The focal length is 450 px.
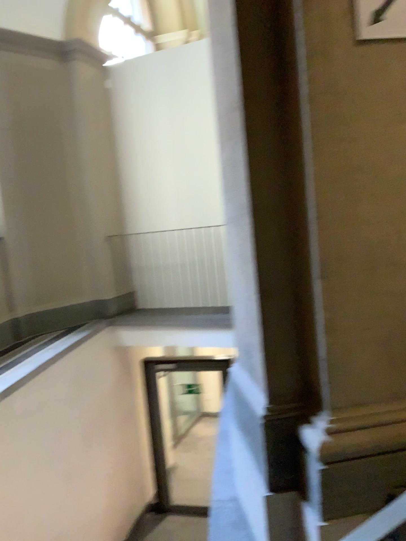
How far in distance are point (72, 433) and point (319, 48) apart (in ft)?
13.2

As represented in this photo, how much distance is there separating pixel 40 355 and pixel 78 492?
5.09 ft

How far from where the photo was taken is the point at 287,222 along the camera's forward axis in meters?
1.79

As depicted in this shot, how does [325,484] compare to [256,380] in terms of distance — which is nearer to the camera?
[325,484]

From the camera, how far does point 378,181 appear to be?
1.65m

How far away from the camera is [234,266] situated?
2.05 meters

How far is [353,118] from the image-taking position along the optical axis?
1614 mm

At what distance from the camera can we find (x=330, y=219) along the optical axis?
1633mm

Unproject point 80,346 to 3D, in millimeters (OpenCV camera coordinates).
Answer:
(-1253, 789, 4590)

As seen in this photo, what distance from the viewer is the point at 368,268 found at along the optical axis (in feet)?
5.48

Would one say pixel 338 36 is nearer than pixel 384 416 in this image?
Yes

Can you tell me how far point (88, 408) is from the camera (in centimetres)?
477

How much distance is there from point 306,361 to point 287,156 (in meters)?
0.81

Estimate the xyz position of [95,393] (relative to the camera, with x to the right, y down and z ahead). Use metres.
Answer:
(-1.18, 1.35, 4.93)

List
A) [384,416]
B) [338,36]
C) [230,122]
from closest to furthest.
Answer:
[338,36] → [384,416] → [230,122]

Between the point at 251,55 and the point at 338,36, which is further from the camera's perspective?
the point at 251,55

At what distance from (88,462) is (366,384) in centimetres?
391

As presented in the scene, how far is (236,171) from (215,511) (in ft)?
5.89

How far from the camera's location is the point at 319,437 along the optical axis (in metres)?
1.63

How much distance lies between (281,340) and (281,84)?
1001 millimetres

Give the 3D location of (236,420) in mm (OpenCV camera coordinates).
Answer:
(154, 709, 2113)

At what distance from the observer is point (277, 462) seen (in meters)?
1.82

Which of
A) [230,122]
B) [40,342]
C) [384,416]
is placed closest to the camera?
[384,416]
